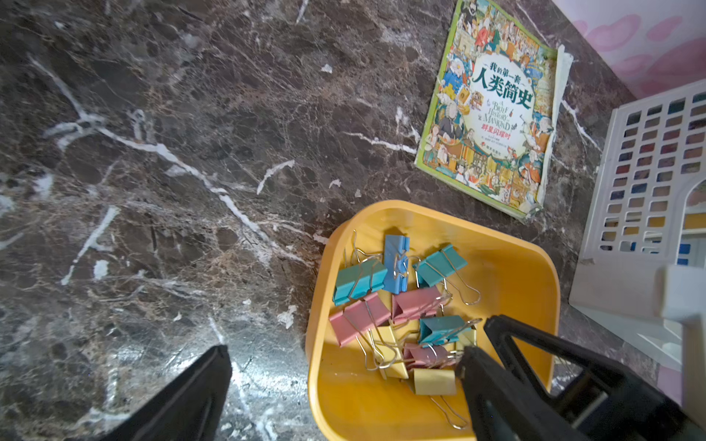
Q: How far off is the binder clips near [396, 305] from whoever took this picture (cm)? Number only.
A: 24.1
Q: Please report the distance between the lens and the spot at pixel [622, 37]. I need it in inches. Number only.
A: 15.4
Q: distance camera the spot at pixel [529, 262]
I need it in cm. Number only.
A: 25.4
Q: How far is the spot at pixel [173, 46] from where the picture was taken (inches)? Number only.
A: 7.5
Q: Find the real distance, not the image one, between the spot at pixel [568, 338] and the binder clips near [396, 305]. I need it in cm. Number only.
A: 30.2
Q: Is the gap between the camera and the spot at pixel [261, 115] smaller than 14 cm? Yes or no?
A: No
